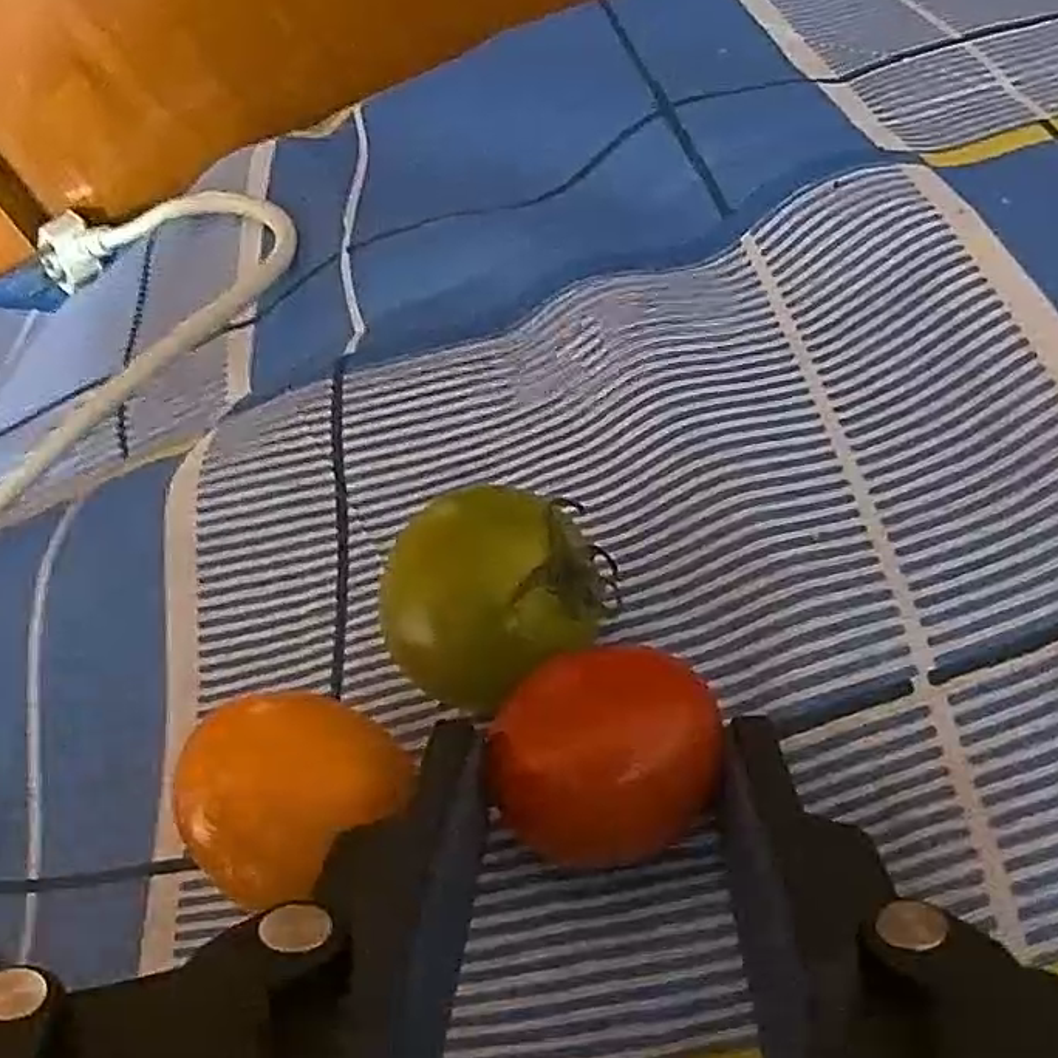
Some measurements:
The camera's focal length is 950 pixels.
Which way the red tomato at (605,749) moves to reach the orange at (279,769), left or right in the image: left.
direction to move the orange at (279,769) to reach the green fruit at (494,582), left or right: right
The vertical direction in the picture that takes the red tomato at (605,749) to the green fruit at (494,582) is up.
